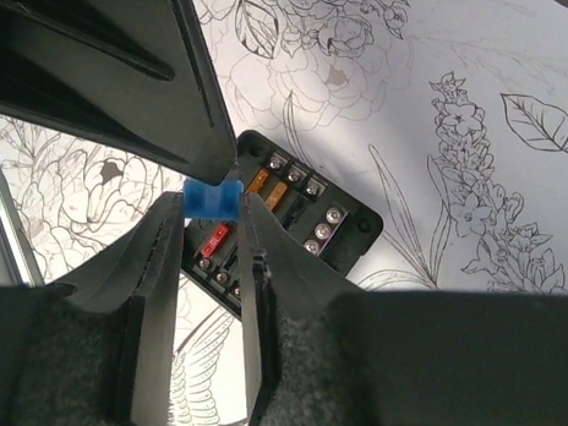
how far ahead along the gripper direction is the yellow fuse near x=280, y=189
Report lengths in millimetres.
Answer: 62 mm
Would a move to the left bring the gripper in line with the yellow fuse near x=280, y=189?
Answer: No
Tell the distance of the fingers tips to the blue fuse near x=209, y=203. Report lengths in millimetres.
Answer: 4 mm
